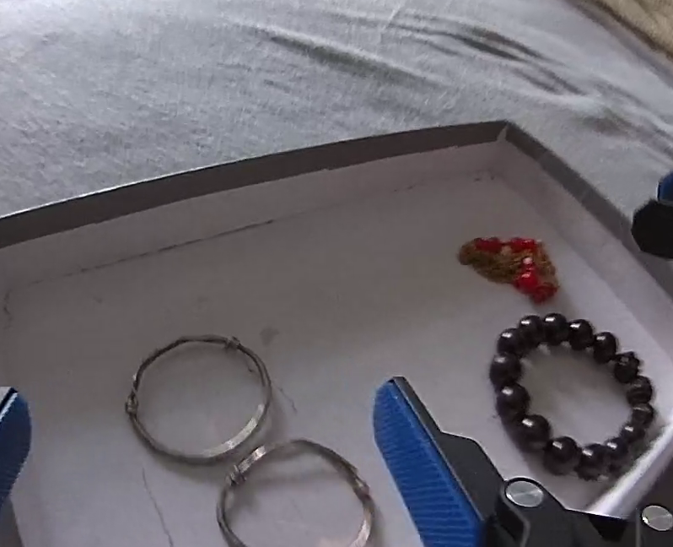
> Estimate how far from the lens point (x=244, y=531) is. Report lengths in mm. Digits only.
141
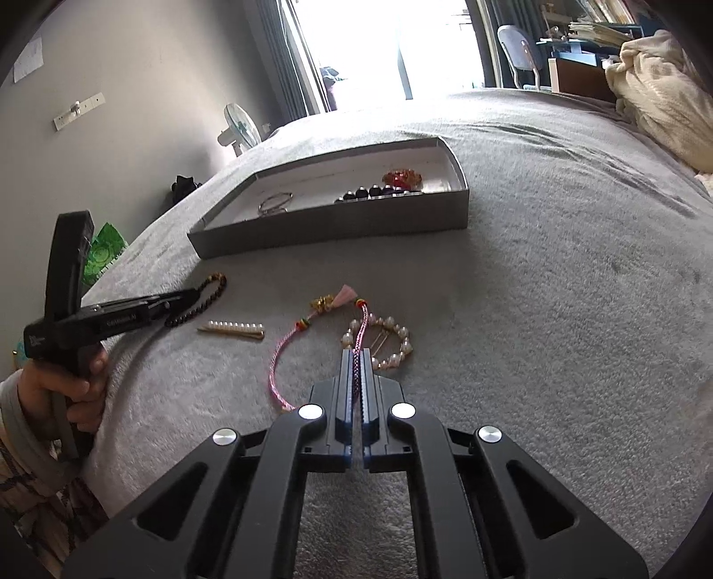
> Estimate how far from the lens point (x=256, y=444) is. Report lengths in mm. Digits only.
72
